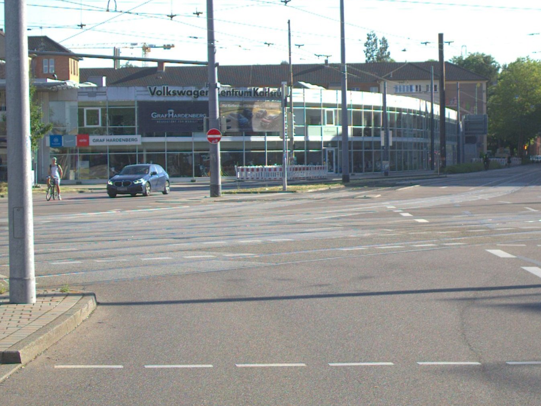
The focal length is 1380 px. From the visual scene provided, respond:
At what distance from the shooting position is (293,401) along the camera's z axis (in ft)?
29.5

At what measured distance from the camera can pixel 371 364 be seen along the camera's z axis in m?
10.7

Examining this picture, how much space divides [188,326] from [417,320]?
2.34 metres

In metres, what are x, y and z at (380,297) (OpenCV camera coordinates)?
(1.27, 1.08, 15.83)

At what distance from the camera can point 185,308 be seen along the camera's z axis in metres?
14.6

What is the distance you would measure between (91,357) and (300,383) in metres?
2.01

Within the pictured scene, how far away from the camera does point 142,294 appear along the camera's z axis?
15.8 meters

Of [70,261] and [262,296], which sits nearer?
[262,296]

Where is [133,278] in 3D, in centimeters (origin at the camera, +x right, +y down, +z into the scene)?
(-179, 98, 1803)

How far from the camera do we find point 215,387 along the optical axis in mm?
9572

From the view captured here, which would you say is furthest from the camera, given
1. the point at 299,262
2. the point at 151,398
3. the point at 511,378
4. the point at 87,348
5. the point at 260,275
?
the point at 299,262

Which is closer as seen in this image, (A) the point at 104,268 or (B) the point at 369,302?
(B) the point at 369,302

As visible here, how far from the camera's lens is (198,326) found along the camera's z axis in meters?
13.2

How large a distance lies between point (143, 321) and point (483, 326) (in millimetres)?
3301

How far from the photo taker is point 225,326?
13101 mm

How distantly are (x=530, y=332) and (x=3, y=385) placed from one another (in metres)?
5.61

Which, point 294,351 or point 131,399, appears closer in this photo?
point 131,399

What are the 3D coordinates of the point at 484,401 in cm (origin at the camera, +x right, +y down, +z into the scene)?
(142, 130, 909)

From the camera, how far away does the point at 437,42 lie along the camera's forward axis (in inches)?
1923

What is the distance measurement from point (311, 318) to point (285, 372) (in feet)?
11.4

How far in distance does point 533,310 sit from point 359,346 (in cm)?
367

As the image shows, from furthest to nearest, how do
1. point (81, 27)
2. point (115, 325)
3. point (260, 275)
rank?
1. point (81, 27)
2. point (260, 275)
3. point (115, 325)

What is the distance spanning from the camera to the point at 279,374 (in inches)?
402
